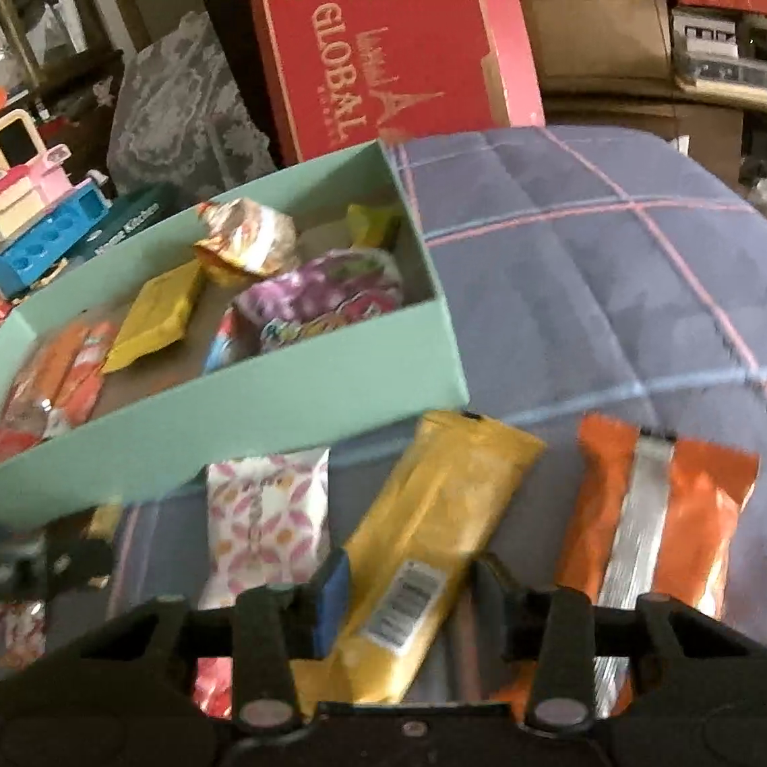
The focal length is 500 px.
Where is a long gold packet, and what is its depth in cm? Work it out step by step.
Position in the image: (446, 494)
Edge pixels: (352, 535), (458, 595)
Size in the image = √((458 − 352)² + (595 − 535)²) = 122 px
Real size ≈ 4.2 cm
Distance = focal length × real size ÷ size in the image = 500 × 4.2 ÷ 122 = 17.2 cm
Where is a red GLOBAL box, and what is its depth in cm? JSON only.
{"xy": [352, 71], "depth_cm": 49.4}
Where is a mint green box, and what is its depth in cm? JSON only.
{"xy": [349, 381], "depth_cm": 20.1}
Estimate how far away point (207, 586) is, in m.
0.183
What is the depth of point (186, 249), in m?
0.366
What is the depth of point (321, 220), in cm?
37.1
